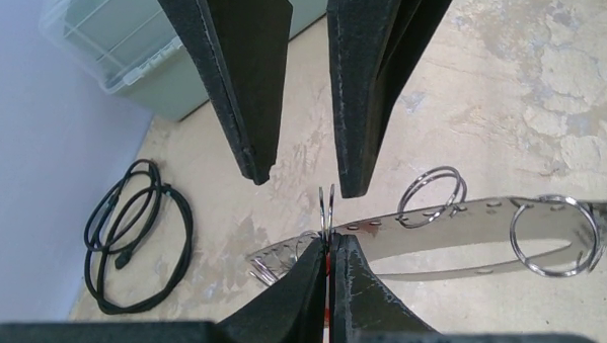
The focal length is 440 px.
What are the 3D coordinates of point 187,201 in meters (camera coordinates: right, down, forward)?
(-0.148, 0.040, 0.593)

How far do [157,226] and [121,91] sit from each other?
0.185 metres

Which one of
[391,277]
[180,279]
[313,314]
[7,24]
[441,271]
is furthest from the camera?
[7,24]

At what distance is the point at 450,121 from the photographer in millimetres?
424

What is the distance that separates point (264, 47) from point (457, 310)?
0.296 m

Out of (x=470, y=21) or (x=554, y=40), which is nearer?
(x=554, y=40)

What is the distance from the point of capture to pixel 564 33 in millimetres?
395

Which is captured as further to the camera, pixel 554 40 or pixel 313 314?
pixel 554 40

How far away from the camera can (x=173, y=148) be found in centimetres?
67.0

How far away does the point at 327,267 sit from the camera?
12.0 cm

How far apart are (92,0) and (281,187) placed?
0.307 m

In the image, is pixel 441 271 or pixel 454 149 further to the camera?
pixel 454 149

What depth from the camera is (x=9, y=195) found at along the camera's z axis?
61.3cm

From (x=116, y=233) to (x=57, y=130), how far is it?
0.565ft

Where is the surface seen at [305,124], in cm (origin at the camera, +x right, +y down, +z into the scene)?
(0.4, -5.7, 53.8)

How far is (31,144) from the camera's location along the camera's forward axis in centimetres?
63.7

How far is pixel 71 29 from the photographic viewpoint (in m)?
0.548

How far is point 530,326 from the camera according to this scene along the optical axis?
30.4 centimetres

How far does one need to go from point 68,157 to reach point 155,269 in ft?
0.777

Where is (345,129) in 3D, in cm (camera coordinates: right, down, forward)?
(1.0, -1.0, 10.3)

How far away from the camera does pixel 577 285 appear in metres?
0.297

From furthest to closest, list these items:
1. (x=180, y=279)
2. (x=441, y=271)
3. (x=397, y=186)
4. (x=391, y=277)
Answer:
1. (x=180, y=279)
2. (x=397, y=186)
3. (x=391, y=277)
4. (x=441, y=271)

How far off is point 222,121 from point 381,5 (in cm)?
5.3
